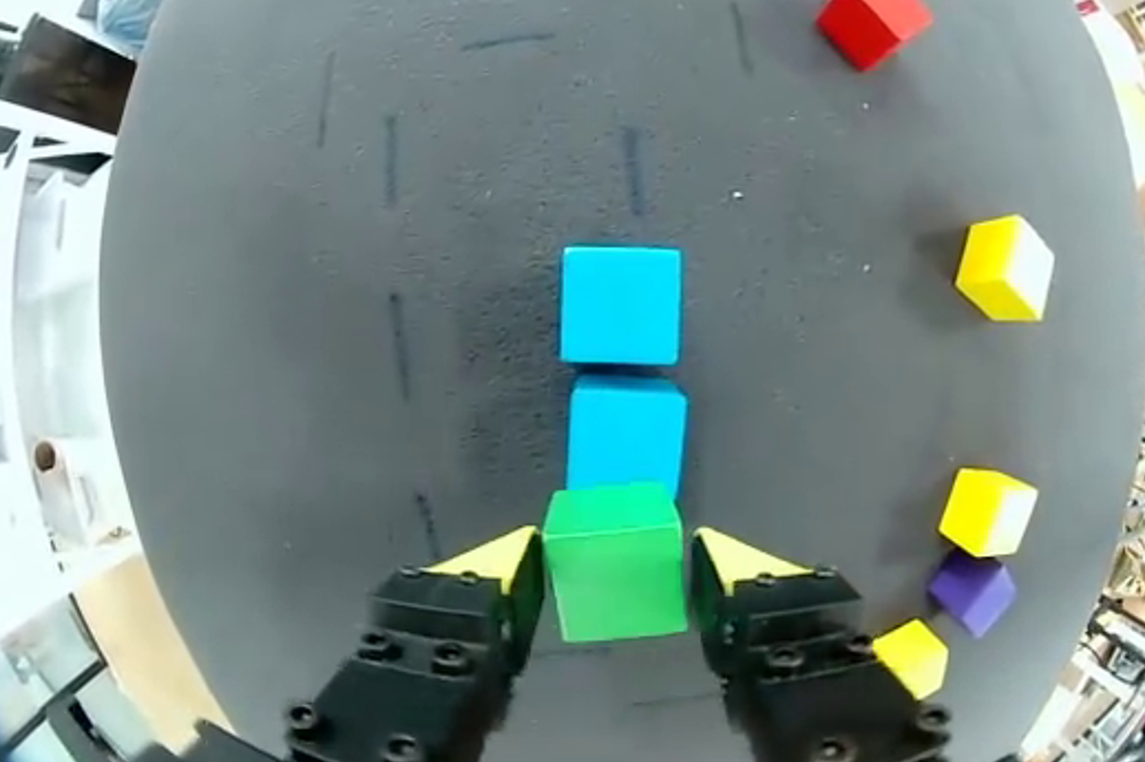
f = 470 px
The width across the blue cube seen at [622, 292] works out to 3 cm.
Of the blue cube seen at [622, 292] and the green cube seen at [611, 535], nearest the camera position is the green cube.
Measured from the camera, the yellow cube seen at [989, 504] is 13 cm away.
